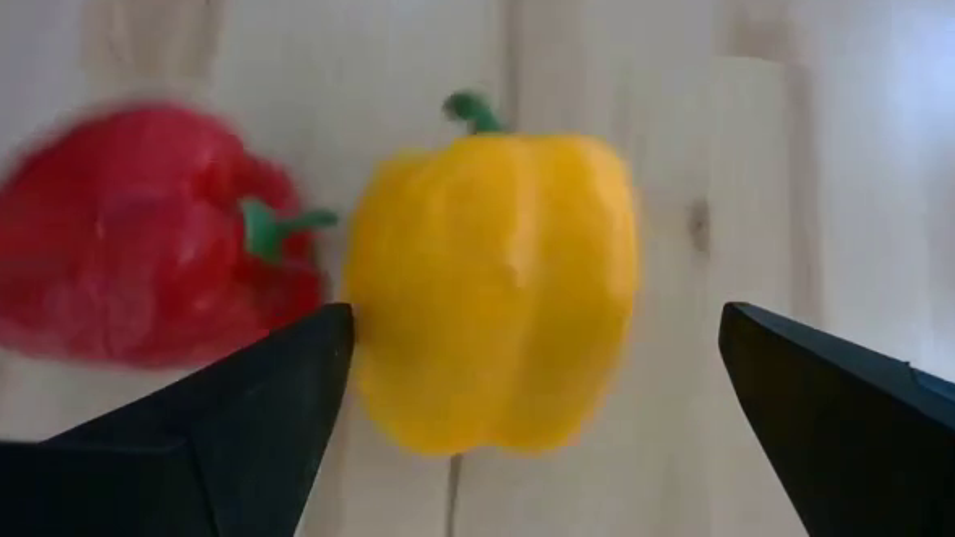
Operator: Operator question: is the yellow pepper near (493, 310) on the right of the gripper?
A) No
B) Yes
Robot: A)
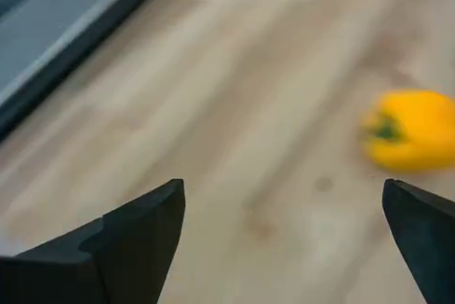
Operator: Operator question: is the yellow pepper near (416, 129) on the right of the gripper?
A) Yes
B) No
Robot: A)
